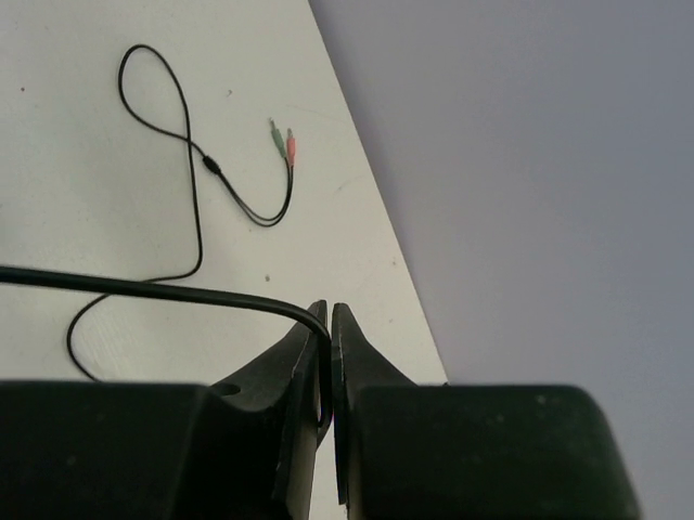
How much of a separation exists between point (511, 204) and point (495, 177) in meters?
0.036

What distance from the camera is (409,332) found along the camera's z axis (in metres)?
0.611

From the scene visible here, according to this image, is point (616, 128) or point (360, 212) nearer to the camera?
point (616, 128)

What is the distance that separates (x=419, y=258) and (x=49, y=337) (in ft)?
1.455

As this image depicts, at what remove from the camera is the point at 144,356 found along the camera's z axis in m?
0.379

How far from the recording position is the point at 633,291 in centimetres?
43.6

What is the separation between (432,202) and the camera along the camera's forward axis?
1.836 feet

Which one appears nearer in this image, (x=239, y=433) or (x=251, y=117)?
(x=239, y=433)

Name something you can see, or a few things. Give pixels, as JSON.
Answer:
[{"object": "thin black cable", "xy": [141, 287]}]

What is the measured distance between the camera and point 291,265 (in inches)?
19.33

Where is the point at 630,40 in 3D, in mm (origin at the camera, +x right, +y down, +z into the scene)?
(242, -193, 358)

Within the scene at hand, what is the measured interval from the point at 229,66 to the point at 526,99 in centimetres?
31.9

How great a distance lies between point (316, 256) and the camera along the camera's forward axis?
516mm

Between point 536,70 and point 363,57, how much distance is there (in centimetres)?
22.1

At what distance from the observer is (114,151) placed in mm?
380

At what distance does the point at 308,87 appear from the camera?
1.748 feet

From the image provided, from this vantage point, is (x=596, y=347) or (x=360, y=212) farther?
(x=360, y=212)

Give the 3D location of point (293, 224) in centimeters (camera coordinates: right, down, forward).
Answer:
(-6.3, -4.9, 49.9)
